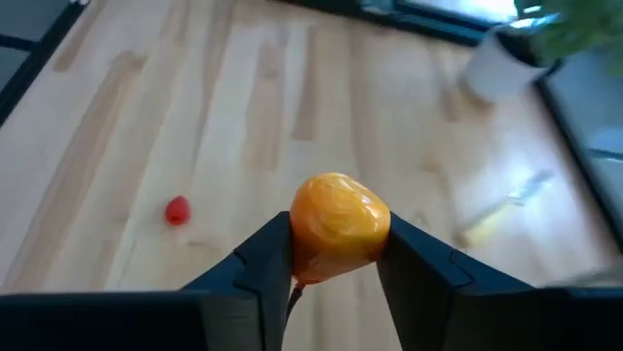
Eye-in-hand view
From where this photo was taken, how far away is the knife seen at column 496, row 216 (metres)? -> 0.386 metres
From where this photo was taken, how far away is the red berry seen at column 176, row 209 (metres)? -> 0.298 metres
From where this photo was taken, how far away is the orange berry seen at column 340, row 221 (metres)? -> 0.083 metres
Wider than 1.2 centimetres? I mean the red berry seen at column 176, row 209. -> yes
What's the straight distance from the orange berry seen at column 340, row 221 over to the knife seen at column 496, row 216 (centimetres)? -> 37.6 centimetres
